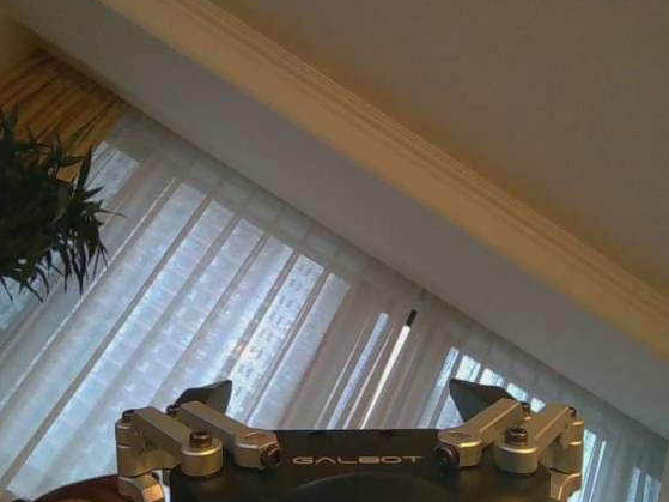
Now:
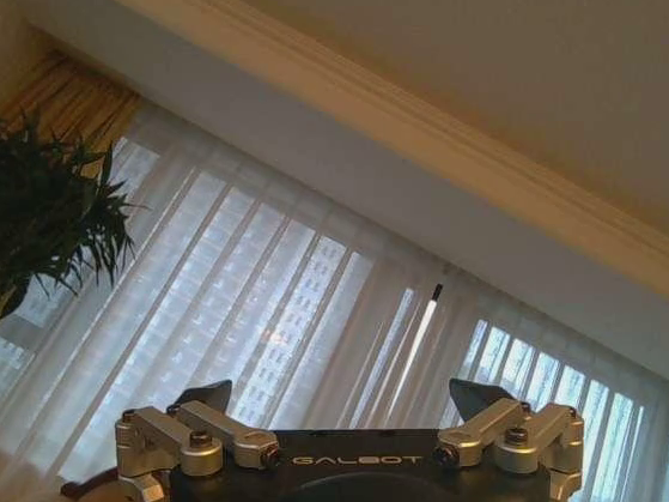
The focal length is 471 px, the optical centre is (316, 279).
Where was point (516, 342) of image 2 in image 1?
[486, 371]
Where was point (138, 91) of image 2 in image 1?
[122, 97]
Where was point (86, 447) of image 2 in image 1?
[41, 460]
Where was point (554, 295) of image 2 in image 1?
[526, 327]
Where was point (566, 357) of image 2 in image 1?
[534, 389]
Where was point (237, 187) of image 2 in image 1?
[217, 200]
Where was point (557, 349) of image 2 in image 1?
[525, 380]
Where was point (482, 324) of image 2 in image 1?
[454, 352]
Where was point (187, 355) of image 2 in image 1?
[154, 365]
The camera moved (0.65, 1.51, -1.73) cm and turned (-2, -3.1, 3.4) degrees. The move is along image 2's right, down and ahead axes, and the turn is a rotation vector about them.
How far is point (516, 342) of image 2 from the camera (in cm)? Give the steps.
In image 1: (486, 371)
Lens distortion: small
With the camera's turn undone = (486, 371) rotated by (2, 3.1, -3.4) degrees = (519, 345)
Disparity in x = 519 - 516 = 3 px, too small to triangulate
Depth by eye ≈ 266.0 cm
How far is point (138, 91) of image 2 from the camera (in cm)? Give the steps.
In image 1: (122, 97)
Lens distortion: small
With the camera's turn undone = (122, 97) rotated by (2, 3.1, -3.4) degrees = (138, 93)
Disparity in y = 93 - 91 = 2 px, too small to triangulate
Depth by eye ≈ 234.6 cm
